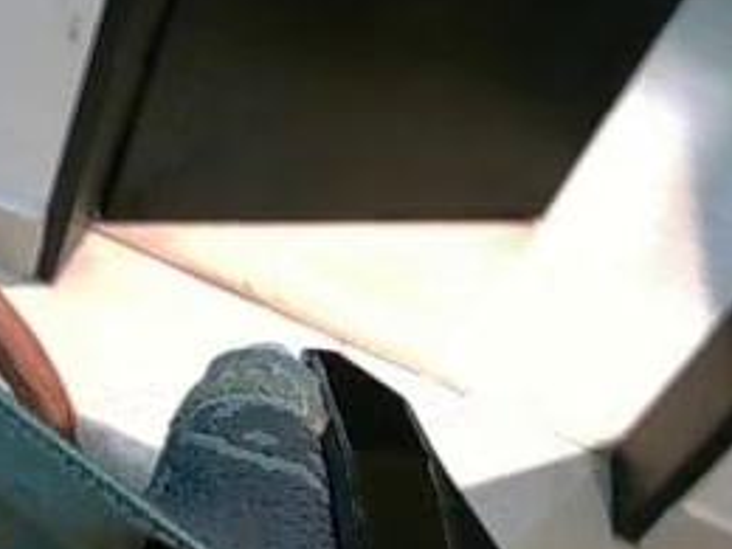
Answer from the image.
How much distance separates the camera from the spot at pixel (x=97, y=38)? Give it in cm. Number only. 109.8
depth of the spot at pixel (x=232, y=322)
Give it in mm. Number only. 1340
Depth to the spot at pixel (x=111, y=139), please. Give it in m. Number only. 1.229
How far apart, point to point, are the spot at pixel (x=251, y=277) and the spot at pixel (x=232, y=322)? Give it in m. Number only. 0.080
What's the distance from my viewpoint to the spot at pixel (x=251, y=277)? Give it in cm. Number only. 139.8
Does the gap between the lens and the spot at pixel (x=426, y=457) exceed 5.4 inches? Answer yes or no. No.
